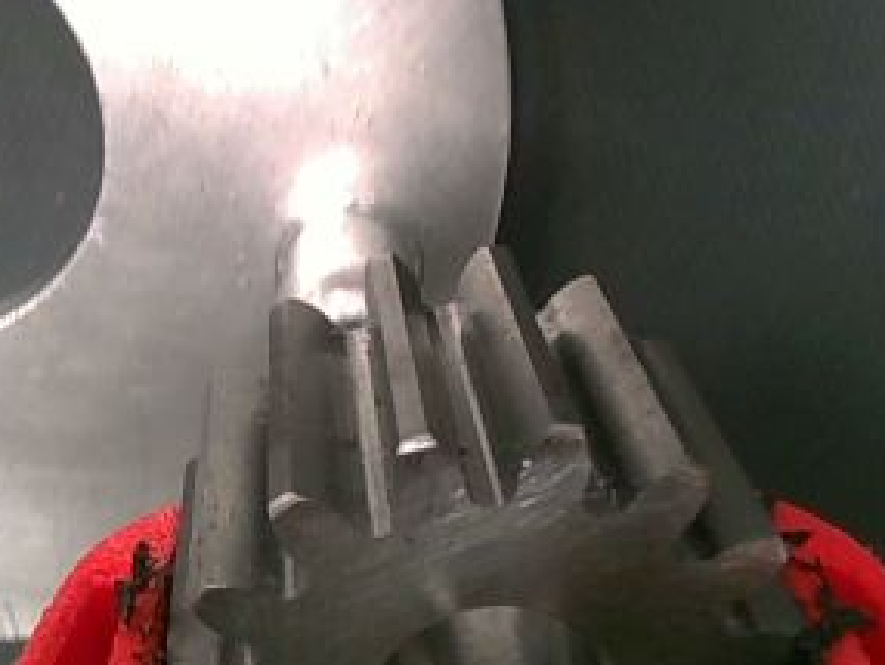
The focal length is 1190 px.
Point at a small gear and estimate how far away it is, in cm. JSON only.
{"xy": [484, 604], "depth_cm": 7.6}
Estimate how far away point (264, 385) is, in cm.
8.9
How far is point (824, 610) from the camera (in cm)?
7.8
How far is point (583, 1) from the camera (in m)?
0.13
